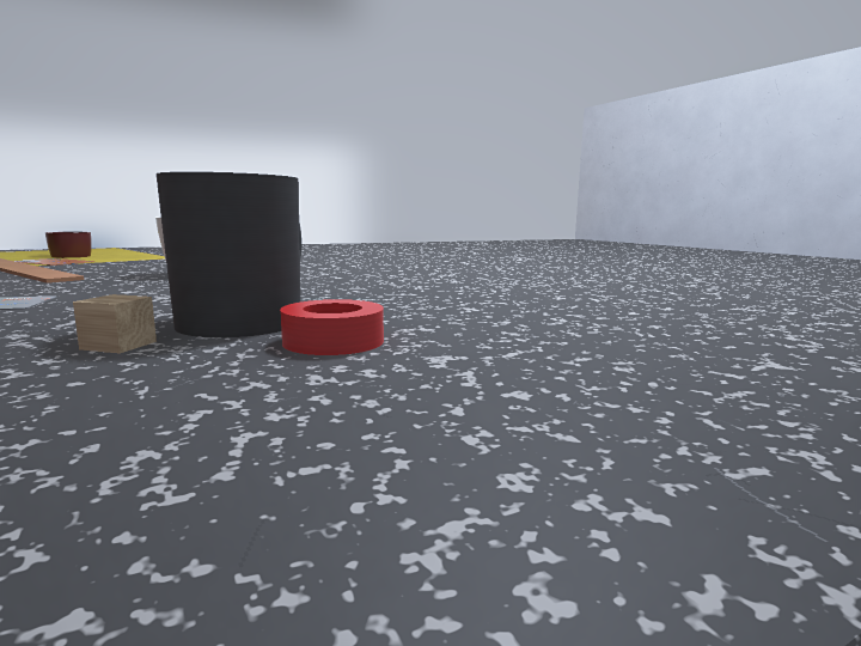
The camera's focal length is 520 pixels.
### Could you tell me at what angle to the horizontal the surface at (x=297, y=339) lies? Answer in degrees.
90 degrees

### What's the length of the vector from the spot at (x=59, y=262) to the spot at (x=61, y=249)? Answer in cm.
8 centimeters

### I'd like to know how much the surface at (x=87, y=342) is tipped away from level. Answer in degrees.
90 degrees

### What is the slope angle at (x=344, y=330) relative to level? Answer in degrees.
90 degrees

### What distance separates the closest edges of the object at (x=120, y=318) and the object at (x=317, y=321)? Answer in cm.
7 centimeters

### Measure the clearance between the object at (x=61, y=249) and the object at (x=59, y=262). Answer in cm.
1 centimeter

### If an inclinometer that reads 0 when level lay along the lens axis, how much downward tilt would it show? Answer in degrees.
12 degrees

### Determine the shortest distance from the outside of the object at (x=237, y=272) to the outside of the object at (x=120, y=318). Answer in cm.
2 centimeters

